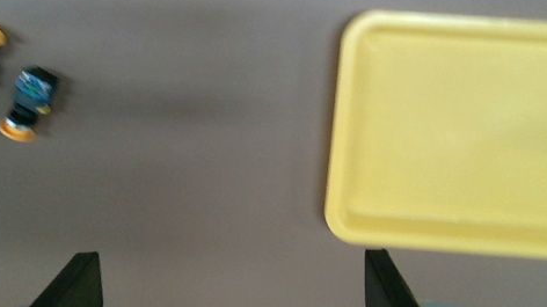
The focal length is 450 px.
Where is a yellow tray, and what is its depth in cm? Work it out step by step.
Position in the image: (483, 129)
Edge pixels: (475, 252), (491, 18)
Apparent span = sqrt((491 - 475)^2 + (252 - 18)^2) = 235 px
Real span ≈ 26.3 cm
Distance = focal length * real span / apparent span = 450 * 26.3 / 235 = 50.4 cm
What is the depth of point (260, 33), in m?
0.49
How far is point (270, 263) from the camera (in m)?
0.56
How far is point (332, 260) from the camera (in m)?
0.56
